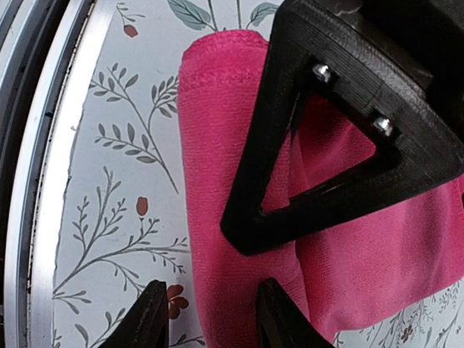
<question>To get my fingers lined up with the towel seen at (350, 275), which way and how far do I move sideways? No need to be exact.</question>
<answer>The left/right displacement of the towel relative to the tool tip is 7 centimetres to the right.</answer>
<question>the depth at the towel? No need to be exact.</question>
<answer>Looking through the camera, the towel is about 12 centimetres away.</answer>
